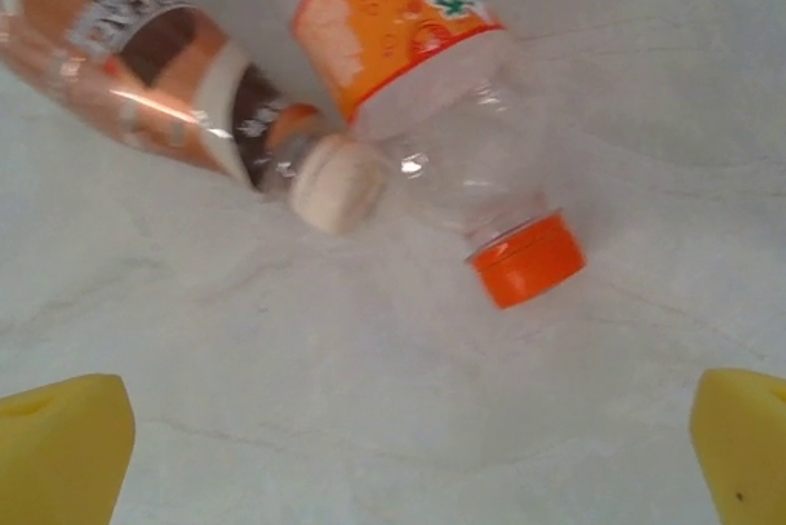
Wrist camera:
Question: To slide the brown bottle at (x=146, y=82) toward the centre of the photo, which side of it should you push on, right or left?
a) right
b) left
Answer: b

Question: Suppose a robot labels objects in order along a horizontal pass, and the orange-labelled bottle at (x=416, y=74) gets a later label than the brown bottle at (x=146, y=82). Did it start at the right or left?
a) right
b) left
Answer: b

